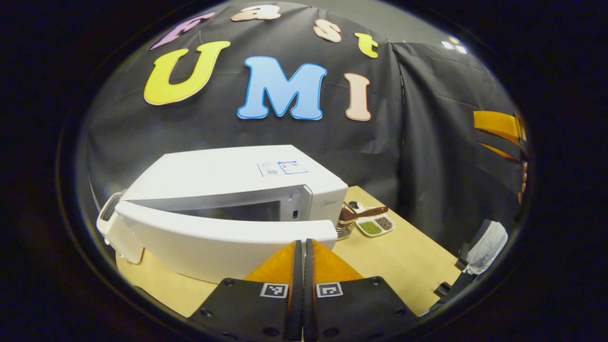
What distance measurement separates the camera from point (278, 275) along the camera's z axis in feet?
0.256

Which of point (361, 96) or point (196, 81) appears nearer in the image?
point (196, 81)

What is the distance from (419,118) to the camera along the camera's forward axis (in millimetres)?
656

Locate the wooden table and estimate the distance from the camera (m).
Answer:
[403,261], 0.342 m

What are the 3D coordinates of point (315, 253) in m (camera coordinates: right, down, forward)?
(0.009, 0.073, 0.108)

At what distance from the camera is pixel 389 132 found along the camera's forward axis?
77.5cm

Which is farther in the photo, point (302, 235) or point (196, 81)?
point (196, 81)

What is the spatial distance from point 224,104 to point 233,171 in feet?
1.215

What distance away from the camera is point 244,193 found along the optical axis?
8.20 inches

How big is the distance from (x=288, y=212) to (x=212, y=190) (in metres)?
0.147

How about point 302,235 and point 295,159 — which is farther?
point 295,159

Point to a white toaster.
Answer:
(116, 223)

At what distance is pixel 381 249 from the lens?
1.342 ft

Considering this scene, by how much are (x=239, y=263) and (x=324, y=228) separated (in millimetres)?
109

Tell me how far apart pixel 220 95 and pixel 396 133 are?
94.5 cm

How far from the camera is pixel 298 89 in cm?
53.4

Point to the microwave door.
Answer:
[223, 244]

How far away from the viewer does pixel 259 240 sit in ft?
0.402

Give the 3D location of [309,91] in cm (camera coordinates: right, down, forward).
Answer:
(2.6, -39.6, 55.6)

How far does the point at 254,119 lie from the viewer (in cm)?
52.5

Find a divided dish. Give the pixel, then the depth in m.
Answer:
[376, 225], 0.513 m

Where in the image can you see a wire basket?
(345, 227)
